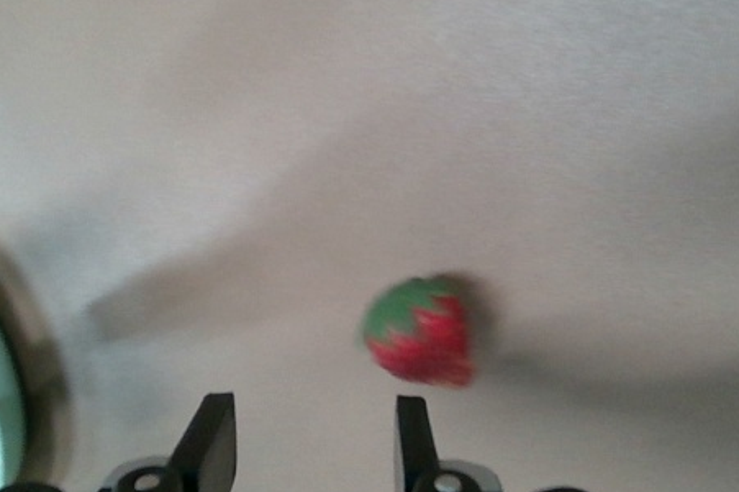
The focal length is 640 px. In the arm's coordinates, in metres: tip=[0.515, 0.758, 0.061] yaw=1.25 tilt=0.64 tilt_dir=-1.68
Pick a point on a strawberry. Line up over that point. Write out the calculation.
Strawberry: pixel (413, 330)
Where the gripper would land: (406, 362)
Gap right in the image ≈ 0.002 m
Gap up in the image ≈ 0.011 m
Image right, in the arm's axes = (cos(yaw), sin(yaw)) = (cos(1.25), sin(1.25)) = (0.315, 0.949)
Image up, in the arm's axes = (-sin(yaw), cos(yaw)) = (-0.949, 0.315)
Move = gap right · image right + gap up · image up = 0.002 · (0.315, 0.949) + 0.011 · (-0.949, 0.315) = (-0.010, 0.005) m
Goal = tip + move = (0.515, 0.758) + (-0.010, 0.005) = (0.505, 0.763) m
Distance to move = √((-0.010)² + 0.005²) = 0.011 m
Lined up before the move (within 0.02 m)? 0.011 < 0.02, so yes
